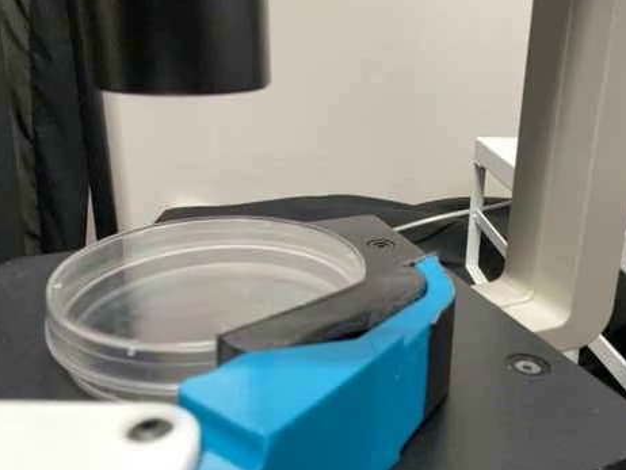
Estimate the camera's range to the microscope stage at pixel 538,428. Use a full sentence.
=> Judging by eye, the microscope stage at pixel 538,428 is 5.6 in from the camera.
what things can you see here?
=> there's a clear round dish, blue and black gripper fingers, a black cylinder up top, a beige upright stand and a white frame.
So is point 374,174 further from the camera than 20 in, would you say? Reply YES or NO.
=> YES.
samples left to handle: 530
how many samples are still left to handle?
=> there are 530 samples left to handle.
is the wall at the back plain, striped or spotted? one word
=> plain
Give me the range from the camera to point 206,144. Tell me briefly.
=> Looking through the camera, point 206,144 is about 38.7 in away.
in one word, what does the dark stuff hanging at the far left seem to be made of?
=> fabric
